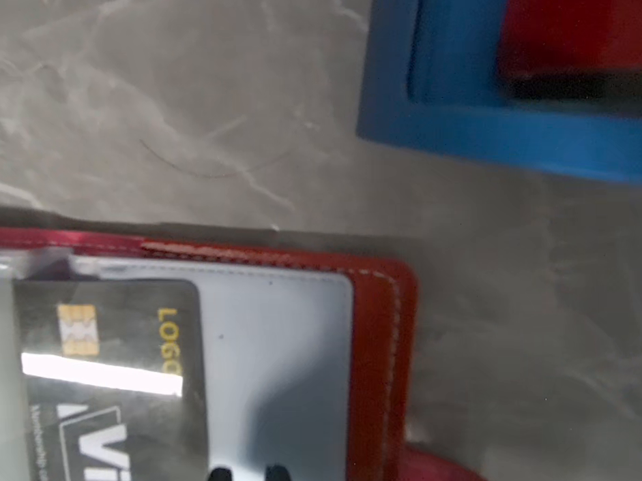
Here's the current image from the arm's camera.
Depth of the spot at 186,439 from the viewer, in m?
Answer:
The camera is 0.106 m from the spot at 186,439.
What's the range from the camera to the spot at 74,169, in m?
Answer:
The spot at 74,169 sits about 0.096 m away.
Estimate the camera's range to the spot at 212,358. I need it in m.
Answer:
Close to 0.102 m.
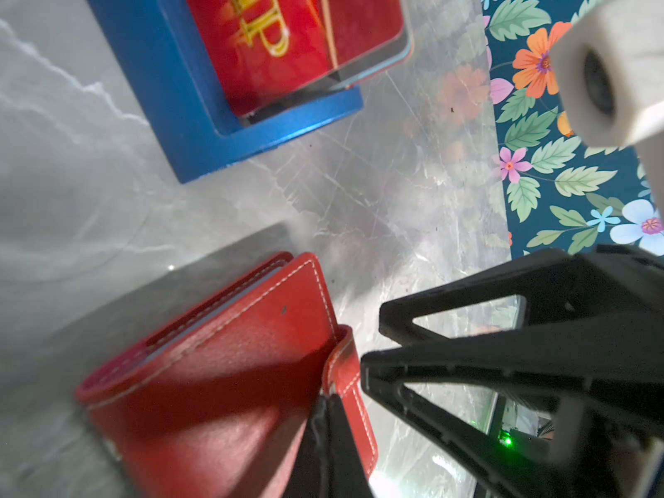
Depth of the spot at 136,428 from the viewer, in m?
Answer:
The camera is 0.064 m from the spot at 136,428.
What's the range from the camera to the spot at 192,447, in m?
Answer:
The spot at 192,447 sits about 0.072 m away.
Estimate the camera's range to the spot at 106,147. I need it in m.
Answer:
Close to 0.073 m.
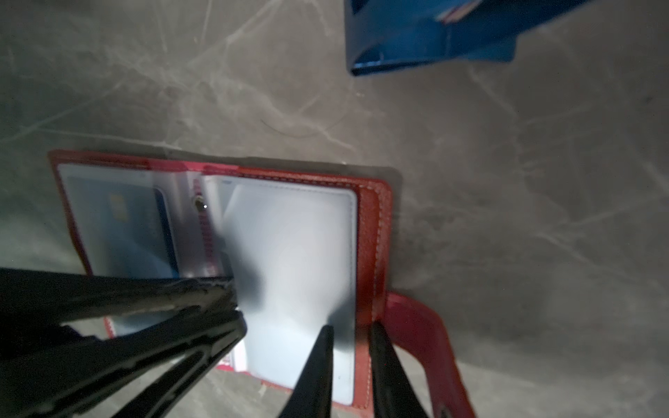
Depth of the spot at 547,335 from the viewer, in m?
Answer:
The camera is 0.071 m from the spot at 547,335.
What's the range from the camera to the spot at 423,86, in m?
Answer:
The spot at 423,86 sits about 0.061 m away.
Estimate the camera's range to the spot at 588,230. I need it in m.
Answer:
Close to 0.061 m.
